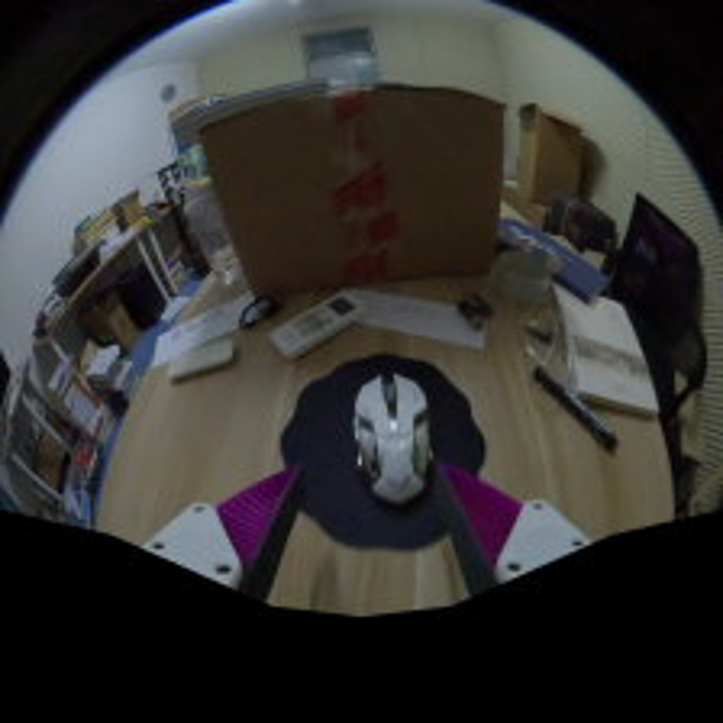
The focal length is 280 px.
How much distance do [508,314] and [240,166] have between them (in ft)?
1.412

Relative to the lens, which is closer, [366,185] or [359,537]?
[359,537]

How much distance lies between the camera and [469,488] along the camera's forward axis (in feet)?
0.389

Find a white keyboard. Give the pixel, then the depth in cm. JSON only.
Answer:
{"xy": [324, 321], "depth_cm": 37.4}

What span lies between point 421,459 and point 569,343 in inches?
10.58

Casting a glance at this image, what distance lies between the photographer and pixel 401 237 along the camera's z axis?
0.385 m

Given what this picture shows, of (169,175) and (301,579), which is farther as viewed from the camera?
(169,175)

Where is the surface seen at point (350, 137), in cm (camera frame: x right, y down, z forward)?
(-1.5, -27.6, 26.6)

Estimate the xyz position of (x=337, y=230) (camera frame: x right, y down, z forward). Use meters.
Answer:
(-0.035, -0.184, 0.370)

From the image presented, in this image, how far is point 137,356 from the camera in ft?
5.156

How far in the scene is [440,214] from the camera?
359mm

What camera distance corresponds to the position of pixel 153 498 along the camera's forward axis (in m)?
0.233

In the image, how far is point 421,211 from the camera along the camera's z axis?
0.353 meters

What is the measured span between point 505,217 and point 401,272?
38.9cm

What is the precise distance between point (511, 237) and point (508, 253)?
0.149 m

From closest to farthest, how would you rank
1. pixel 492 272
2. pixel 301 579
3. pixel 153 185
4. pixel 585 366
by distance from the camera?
pixel 301 579 → pixel 585 366 → pixel 492 272 → pixel 153 185

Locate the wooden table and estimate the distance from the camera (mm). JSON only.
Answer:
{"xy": [227, 437], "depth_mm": 287}

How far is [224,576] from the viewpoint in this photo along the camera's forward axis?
0.184 feet

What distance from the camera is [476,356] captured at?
0.329m

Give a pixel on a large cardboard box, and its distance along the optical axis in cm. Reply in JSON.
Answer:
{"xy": [356, 179], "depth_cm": 31.2}
